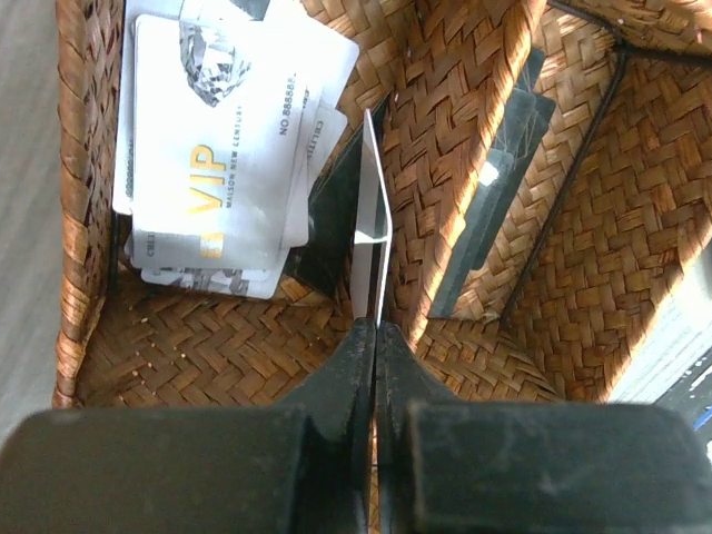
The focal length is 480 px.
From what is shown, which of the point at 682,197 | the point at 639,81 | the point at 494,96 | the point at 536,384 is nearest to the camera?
the point at 494,96

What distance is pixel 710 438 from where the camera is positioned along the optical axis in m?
0.379

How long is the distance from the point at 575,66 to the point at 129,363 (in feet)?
0.665

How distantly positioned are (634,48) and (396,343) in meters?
0.154

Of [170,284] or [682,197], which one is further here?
[170,284]

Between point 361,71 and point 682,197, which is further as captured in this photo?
point 361,71

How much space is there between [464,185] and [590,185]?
0.095 metres

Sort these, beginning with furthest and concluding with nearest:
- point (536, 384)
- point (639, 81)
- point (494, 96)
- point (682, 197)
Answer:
point (536, 384), point (639, 81), point (682, 197), point (494, 96)

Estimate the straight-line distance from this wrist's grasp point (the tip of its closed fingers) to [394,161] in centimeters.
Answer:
6.1

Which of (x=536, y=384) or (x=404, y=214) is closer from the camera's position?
(x=404, y=214)

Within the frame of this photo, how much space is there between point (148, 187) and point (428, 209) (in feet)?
0.325

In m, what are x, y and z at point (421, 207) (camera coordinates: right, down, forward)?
(0.020, -0.018, 0.148)

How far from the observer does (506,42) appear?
0.378 ft

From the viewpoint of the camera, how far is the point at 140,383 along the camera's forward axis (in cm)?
16.0

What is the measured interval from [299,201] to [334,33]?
0.062 meters

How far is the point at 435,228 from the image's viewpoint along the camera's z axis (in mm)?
139

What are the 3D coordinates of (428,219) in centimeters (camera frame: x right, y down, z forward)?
(2.2, -1.4, 14.4)

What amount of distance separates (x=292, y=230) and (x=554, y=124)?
0.392 feet

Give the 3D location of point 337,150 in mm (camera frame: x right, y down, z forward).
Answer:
(-7, -45, 186)

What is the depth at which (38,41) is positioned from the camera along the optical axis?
15.8 cm

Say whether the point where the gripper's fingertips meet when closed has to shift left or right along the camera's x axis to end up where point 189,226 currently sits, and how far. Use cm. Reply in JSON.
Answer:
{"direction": "left", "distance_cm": 6.8}

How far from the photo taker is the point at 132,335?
17.4 cm

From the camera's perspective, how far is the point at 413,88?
16.4cm

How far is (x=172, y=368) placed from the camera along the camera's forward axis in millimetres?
168

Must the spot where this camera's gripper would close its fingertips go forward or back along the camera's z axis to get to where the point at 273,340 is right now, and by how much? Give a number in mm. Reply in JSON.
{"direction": "forward", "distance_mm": 42}

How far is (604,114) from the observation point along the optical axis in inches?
7.56

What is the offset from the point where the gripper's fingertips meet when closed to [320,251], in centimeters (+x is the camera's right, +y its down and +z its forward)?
(-2.0, -2.5, 5.3)
